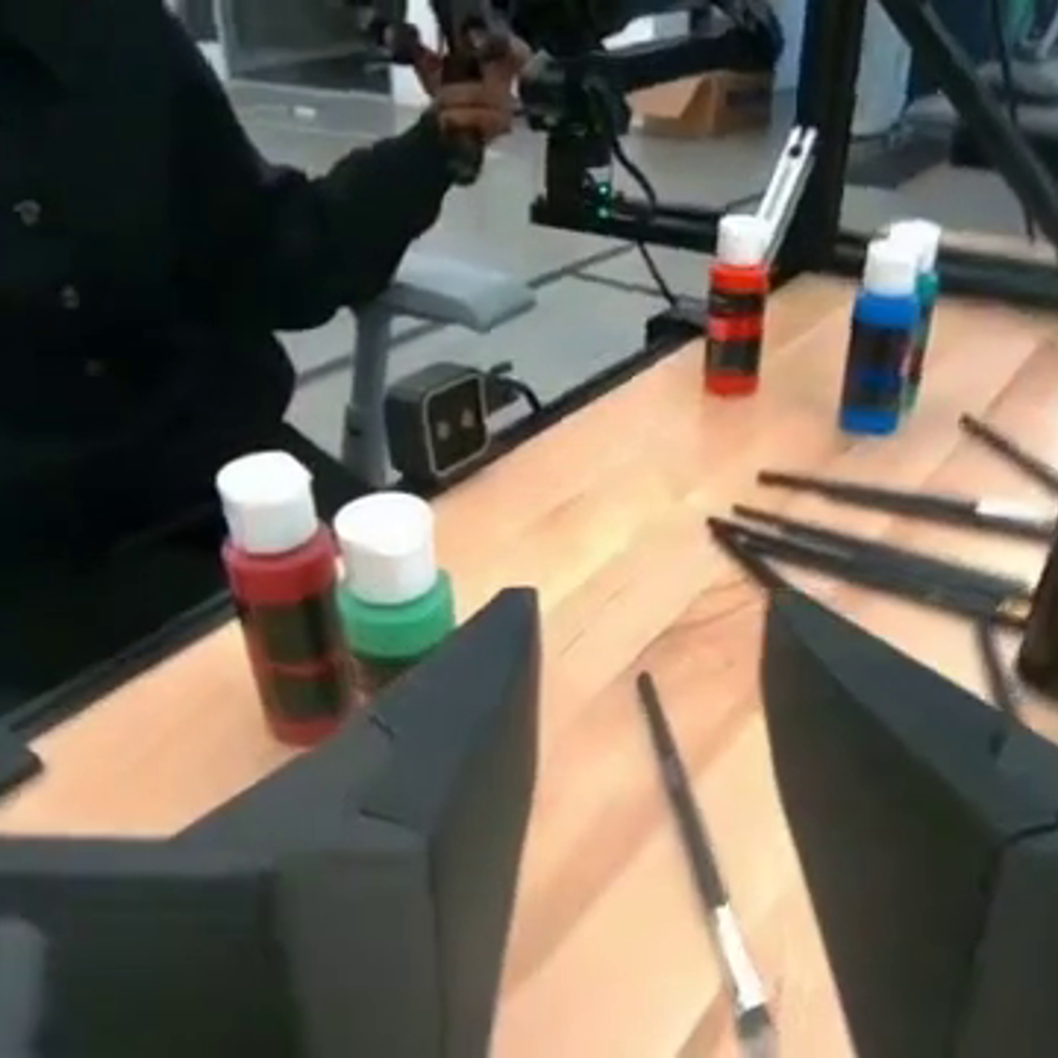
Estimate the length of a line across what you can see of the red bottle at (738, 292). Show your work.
Physical size: about 10.3 cm
Edge pixels: (732, 396), (743, 217)
Size in pixels = sqrt((743 - 732)^2 + (396 - 217)^2) = 179 px
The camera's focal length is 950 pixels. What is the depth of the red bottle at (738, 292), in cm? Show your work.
Depth = focal length * physical size / size in pixels = 950 * 10.3 / 179 = 54.7 cm
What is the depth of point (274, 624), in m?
0.305
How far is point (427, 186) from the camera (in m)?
0.818
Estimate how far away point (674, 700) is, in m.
0.348
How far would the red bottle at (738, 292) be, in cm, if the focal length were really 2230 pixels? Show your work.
Depth = focal length * physical size / size in pixels = 2230 * 10.3 / 179 = 128.3 cm
